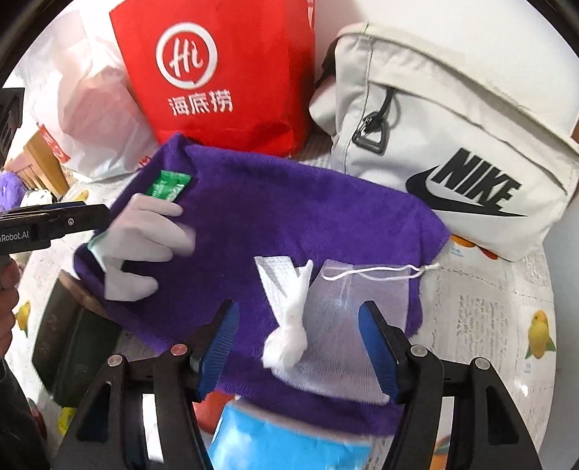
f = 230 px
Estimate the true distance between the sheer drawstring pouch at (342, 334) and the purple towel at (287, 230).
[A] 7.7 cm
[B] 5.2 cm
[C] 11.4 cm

C

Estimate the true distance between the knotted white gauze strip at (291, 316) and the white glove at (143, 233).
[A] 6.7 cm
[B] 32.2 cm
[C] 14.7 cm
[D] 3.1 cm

C

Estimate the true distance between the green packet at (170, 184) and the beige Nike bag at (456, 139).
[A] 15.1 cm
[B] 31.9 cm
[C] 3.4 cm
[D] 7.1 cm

B

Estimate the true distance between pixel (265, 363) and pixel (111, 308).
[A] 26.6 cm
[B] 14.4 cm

B

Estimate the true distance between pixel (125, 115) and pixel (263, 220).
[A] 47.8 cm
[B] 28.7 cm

B

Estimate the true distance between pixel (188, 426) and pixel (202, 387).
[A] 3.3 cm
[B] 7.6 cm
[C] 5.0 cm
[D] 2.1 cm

D

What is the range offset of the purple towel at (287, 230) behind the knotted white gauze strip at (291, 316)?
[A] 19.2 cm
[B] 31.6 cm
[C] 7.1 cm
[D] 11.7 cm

C

